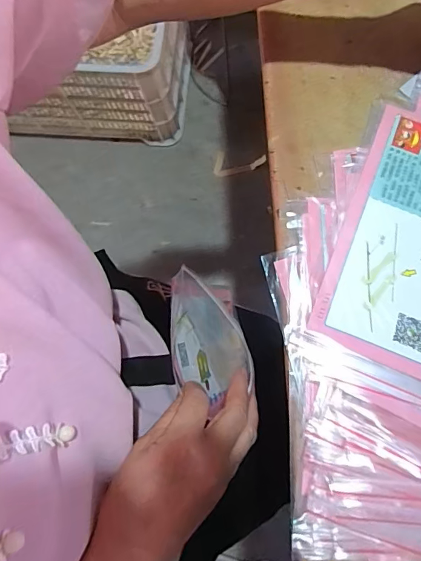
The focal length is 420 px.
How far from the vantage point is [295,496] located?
286 mm

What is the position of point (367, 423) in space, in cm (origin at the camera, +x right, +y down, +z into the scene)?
(10.6, 9.3, 27.6)

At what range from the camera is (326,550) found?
273 mm

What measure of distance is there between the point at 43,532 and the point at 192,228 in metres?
0.927

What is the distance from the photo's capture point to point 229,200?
3.781 feet

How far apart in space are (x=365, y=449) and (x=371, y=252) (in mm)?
137

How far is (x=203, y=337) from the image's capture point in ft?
1.579

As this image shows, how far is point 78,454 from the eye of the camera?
0.310 meters

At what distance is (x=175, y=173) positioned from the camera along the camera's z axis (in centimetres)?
118.9

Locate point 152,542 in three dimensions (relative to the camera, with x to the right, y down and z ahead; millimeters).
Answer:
(-35, 170, 303)

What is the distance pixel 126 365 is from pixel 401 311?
0.250 metres

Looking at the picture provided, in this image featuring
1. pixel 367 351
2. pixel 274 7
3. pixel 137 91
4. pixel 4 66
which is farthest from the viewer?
pixel 137 91

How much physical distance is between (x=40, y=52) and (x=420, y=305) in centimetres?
33.2

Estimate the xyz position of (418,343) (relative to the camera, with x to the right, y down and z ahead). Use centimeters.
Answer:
(14.9, 4.4, 28.5)

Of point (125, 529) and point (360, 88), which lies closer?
point (125, 529)

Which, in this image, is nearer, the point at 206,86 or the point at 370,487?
the point at 370,487

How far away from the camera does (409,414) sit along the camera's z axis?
0.895 ft

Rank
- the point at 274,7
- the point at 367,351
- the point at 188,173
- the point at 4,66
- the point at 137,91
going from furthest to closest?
the point at 188,173 → the point at 137,91 → the point at 274,7 → the point at 367,351 → the point at 4,66

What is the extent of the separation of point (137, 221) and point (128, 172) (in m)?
0.150

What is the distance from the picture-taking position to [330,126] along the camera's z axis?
1.116 feet

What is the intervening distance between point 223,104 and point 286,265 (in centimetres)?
101.9

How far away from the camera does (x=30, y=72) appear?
313mm

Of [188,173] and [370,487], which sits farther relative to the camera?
[188,173]
